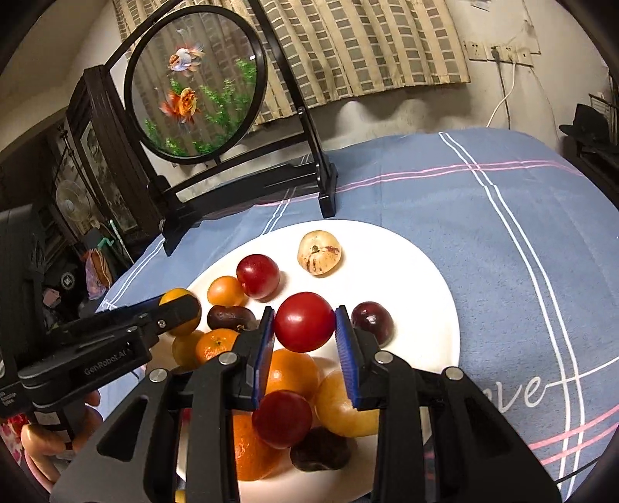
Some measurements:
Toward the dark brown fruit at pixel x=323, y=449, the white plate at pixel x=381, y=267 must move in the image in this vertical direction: down.
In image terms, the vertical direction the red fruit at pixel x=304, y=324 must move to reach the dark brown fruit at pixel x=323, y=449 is down.
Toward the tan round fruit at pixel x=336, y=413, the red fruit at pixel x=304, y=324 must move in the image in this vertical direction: down.
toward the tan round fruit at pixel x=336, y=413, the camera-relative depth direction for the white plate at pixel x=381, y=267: closer
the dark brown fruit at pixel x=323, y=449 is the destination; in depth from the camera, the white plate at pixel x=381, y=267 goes closer
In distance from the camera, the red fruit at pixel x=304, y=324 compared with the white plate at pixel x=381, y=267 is closer.
